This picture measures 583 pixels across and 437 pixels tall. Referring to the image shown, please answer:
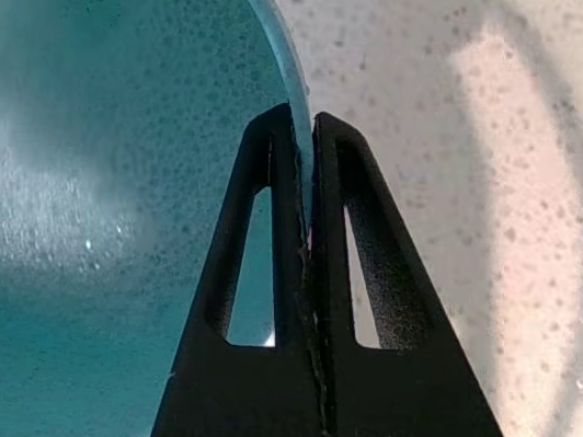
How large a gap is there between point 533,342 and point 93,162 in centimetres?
16.6

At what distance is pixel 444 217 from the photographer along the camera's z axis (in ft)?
0.798

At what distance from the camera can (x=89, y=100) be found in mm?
175

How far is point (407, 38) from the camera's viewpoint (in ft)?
0.731

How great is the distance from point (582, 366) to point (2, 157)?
8.15 inches

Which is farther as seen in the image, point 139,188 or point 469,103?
point 469,103

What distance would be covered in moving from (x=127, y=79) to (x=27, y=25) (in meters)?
0.028

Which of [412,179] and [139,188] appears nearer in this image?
[139,188]

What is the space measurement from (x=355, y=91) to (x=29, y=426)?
135mm

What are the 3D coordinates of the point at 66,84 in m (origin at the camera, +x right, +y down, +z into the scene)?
(-0.057, -0.034, 0.174)

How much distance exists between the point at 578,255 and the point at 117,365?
0.525 ft

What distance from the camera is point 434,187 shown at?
23.9 centimetres

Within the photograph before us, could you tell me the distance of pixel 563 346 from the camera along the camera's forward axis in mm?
262

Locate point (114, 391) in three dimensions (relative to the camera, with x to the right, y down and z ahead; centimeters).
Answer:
(-4.1, 4.0, 16.5)

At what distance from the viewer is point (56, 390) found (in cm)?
16.8

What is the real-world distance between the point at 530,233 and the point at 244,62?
130 mm

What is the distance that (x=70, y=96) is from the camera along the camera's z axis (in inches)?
6.90

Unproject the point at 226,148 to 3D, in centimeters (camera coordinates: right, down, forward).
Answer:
(-1.6, -1.7, 17.1)

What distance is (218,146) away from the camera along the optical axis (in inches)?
6.77

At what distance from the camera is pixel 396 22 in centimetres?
22.1
